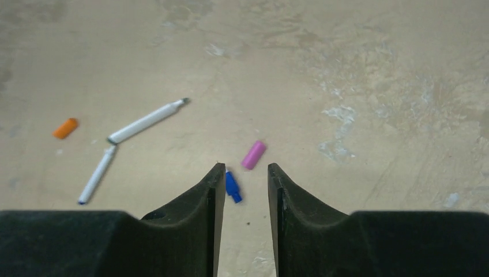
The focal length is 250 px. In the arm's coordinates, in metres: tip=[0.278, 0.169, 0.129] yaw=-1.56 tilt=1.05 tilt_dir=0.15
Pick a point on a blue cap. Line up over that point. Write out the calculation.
Blue cap: pixel (231, 186)
Spot straight below the gripper: (273, 172)
Gap right in the image: about -0.042 m
Gap up in the image: about -0.015 m
Image right, in the arm's axes = (cos(yaw), sin(yaw)) = (cos(-1.56), sin(-1.56)) = (0.011, -1.000)
Image up, in the arm's axes = (-sin(yaw), cos(yaw)) = (1.000, 0.011)
Move = gap right * image right + gap up * image up = -0.042 * (0.011, -1.000) + (-0.015) * (1.000, 0.011) = (-0.015, 0.042) m
Target = tip + move = (0.278, 0.169) + (-0.015, 0.042) = (0.263, 0.211) m
Length of the move = sqrt((-0.015)^2 + 0.042^2) = 0.045 m
Lined up already (within 0.02 m)? 0.045 >= 0.02, so no
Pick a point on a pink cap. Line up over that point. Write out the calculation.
Pink cap: pixel (259, 148)
Spot straight below the gripper: (273, 172)
Gap right in the image: about -0.014 m
Gap up in the image: about 0.024 m
Image right, in the arm's axes = (cos(yaw), sin(yaw)) = (cos(-1.56), sin(-1.56)) = (0.011, -1.000)
Image up, in the arm's axes = (-sin(yaw), cos(yaw)) = (1.000, 0.011)
Move = gap right * image right + gap up * image up = -0.014 * (0.011, -1.000) + 0.024 * (1.000, 0.011) = (0.024, 0.014) m
Target = tip + move = (0.278, 0.169) + (0.024, 0.014) = (0.302, 0.183) m
Length of the move = sqrt(0.024^2 + 0.014^2) = 0.028 m
Lined up already (within 0.02 m)? 0.028 >= 0.02, so no
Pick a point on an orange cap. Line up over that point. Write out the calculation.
Orange cap: pixel (68, 126)
Spot straight below the gripper: (273, 172)
Gap right in the image: about -0.258 m
Gap up in the image: about 0.058 m
Image right, in the arm's axes = (cos(yaw), sin(yaw)) = (cos(-1.56), sin(-1.56)) = (0.011, -1.000)
Image up, in the arm's axes = (-sin(yaw), cos(yaw)) = (1.000, 0.011)
Move = gap right * image right + gap up * image up = -0.258 * (0.011, -1.000) + 0.058 * (1.000, 0.011) = (0.055, 0.259) m
Target = tip + move = (0.278, 0.169) + (0.055, 0.259) = (0.333, 0.428) m
Length of the move = sqrt(0.055^2 + 0.259^2) = 0.265 m
Lined up already (within 0.02 m)? 0.265 >= 0.02, so no
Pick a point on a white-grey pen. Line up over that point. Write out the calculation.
White-grey pen: pixel (90, 187)
Spot straight below the gripper: (273, 172)
Gap right in the image: about -0.221 m
Gap up in the image: about -0.018 m
Image right, in the arm's axes = (cos(yaw), sin(yaw)) = (cos(-1.56), sin(-1.56)) = (0.011, -1.000)
Image up, in the arm's axes = (-sin(yaw), cos(yaw)) = (1.000, 0.011)
Move = gap right * image right + gap up * image up = -0.221 * (0.011, -1.000) + (-0.018) * (1.000, 0.011) = (-0.020, 0.221) m
Target = tip + move = (0.278, 0.169) + (-0.020, 0.221) = (0.258, 0.390) m
Length of the move = sqrt((-0.020)^2 + 0.221^2) = 0.222 m
Lined up already (within 0.02 m)? 0.222 >= 0.02, so no
